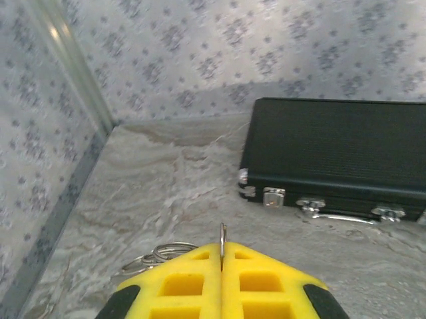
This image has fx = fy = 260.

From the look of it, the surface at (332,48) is 481 mm from the camera.
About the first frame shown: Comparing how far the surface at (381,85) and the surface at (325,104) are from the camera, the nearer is the surface at (325,104).
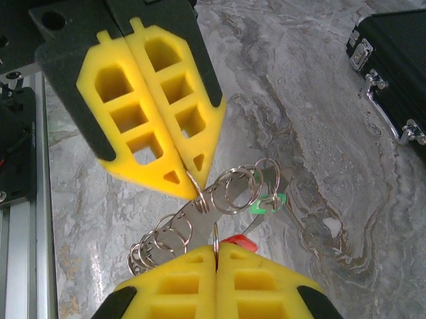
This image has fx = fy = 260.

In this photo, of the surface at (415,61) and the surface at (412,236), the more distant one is the surface at (415,61).
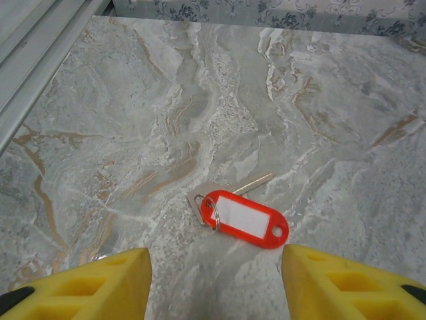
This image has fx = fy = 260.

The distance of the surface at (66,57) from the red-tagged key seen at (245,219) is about 199 mm.
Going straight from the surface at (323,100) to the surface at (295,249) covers 144 mm.
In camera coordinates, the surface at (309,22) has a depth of 278 mm.
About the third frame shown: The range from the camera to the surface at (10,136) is 172 mm.
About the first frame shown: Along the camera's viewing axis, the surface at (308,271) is 324 mm out.
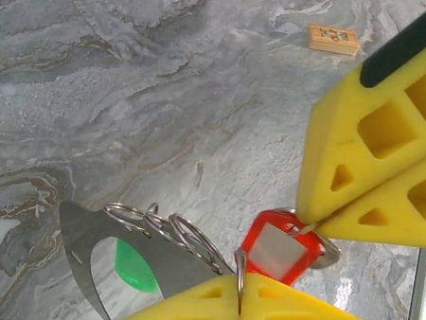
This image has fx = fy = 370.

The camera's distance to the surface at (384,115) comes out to 84 mm.
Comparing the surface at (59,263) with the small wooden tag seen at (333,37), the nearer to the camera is the surface at (59,263).
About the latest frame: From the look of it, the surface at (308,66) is 410 mm from the camera.
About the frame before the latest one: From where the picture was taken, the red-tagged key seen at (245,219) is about 140 mm away.
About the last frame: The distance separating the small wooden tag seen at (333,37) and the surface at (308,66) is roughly 56 mm.
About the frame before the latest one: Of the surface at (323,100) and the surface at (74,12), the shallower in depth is the surface at (323,100).
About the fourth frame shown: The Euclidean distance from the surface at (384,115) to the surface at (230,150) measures 247 mm.
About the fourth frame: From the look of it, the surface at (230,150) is 330 mm from the camera.
